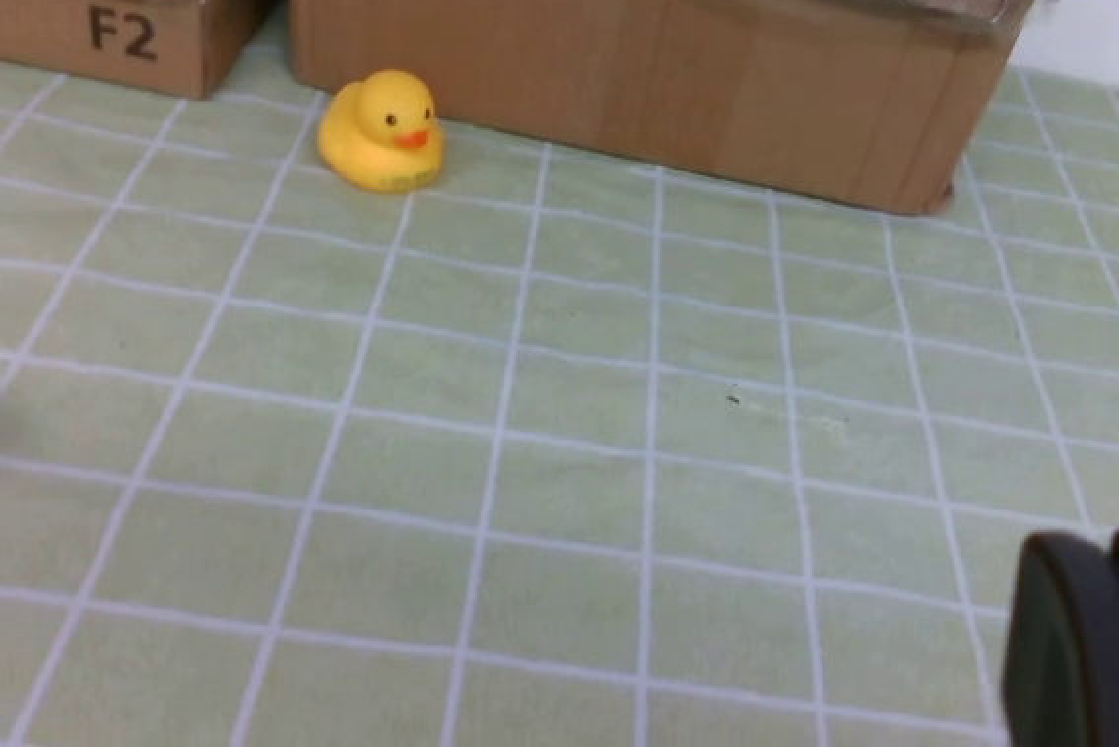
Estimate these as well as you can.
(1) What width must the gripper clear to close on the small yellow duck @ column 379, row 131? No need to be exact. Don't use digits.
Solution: forty-seven millimetres
